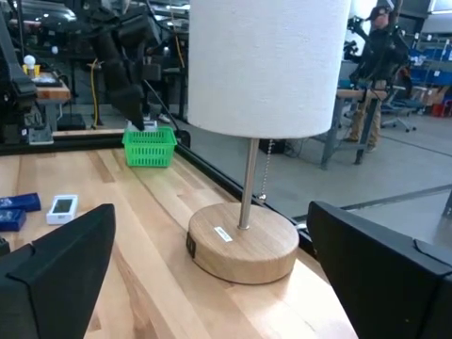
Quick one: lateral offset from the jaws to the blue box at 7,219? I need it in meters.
Approximately 0.251 m left.

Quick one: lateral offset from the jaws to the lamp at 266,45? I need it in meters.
Approximately 0.053 m right.

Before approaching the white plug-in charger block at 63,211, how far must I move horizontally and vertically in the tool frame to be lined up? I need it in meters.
Move 0.190 m left and 0.154 m down.

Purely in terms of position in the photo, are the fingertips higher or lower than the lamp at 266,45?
In the photo, the fingertips appear lower than the lamp at 266,45.

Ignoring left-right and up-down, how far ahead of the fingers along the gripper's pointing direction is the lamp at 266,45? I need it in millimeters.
It's 177 mm.

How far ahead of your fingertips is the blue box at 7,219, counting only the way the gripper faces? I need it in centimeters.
25.6 cm more.

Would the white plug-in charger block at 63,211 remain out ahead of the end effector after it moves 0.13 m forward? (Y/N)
Y

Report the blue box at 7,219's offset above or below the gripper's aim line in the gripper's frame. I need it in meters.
The gripper should go 0.148 m down.

